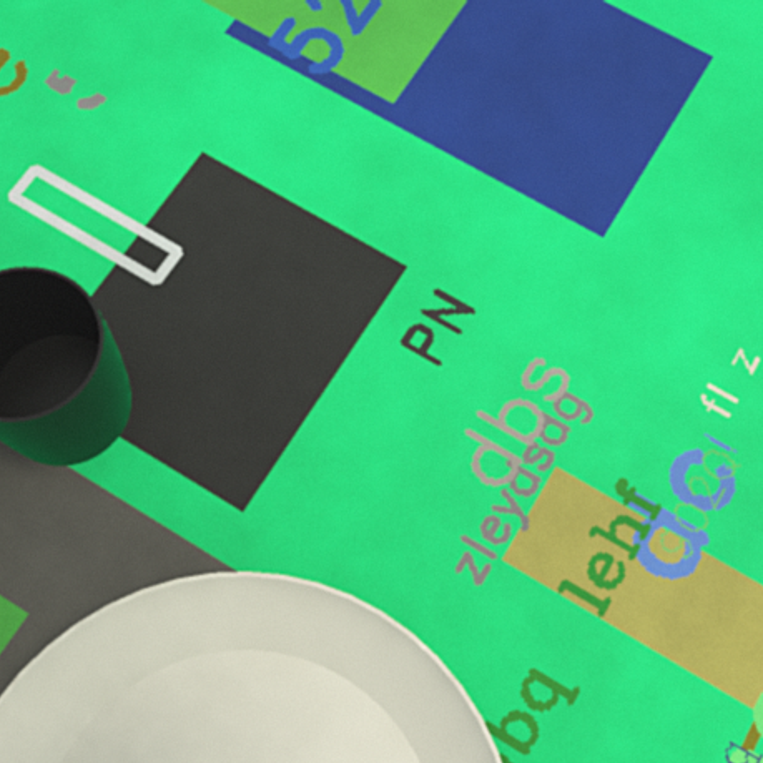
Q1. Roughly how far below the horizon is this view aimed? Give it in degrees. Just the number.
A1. 70

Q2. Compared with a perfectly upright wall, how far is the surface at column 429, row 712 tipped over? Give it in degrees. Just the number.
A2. 47

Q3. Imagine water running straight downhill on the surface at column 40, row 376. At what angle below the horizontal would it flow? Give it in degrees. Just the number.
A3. 0

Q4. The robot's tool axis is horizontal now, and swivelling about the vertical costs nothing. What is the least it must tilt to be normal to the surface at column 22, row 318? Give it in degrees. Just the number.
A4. 3

